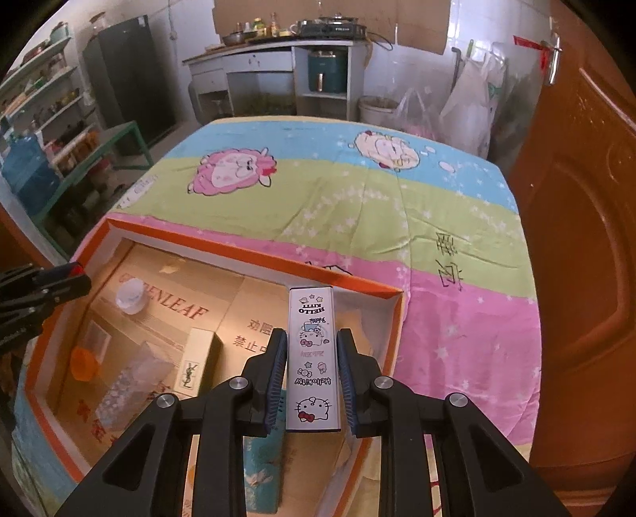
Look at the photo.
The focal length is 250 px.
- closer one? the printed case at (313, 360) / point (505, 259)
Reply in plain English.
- When the printed case at (313, 360) and point (505, 259) are compared by distance to the camera, the closer is the printed case at (313, 360).
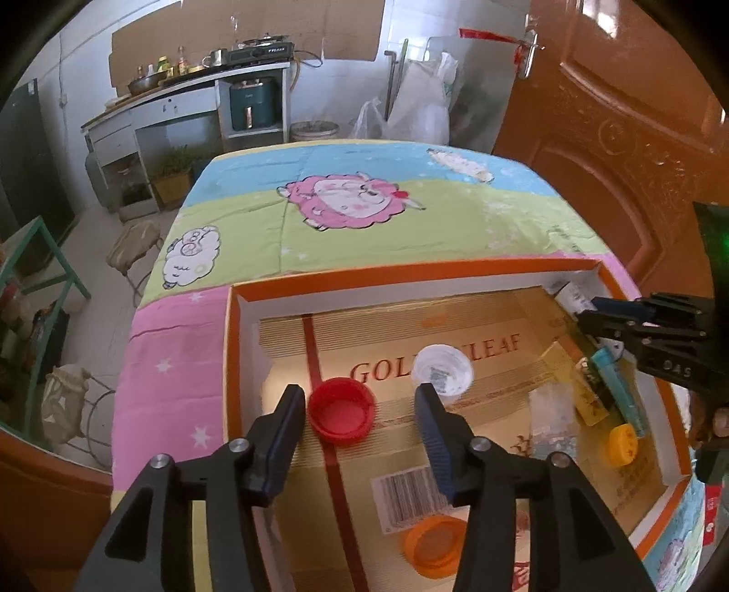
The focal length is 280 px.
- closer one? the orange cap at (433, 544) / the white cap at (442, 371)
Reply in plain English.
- When the orange cap at (433, 544) and the white cap at (442, 371) are compared by distance to the camera, the closer is the orange cap.
